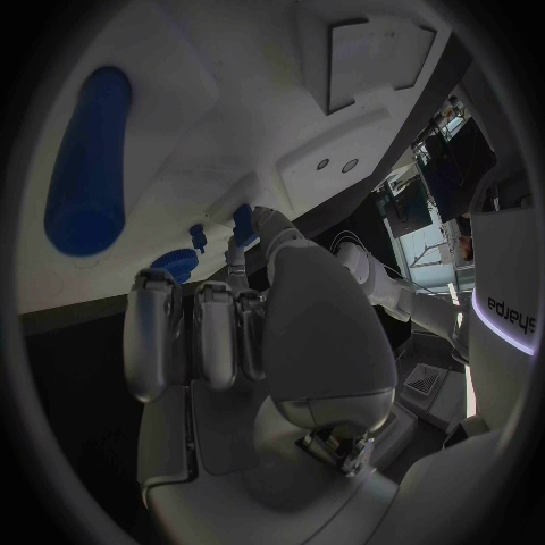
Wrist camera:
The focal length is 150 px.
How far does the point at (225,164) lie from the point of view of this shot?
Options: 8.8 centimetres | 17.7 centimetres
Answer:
8.8 centimetres
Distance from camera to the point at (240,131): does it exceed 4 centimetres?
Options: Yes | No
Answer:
Yes
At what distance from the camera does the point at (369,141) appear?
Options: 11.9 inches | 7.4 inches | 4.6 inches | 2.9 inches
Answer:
4.6 inches
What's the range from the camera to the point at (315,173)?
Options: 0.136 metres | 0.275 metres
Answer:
0.136 metres
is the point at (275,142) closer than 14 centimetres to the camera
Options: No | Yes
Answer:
Yes
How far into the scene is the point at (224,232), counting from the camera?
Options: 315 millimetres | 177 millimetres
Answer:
177 millimetres
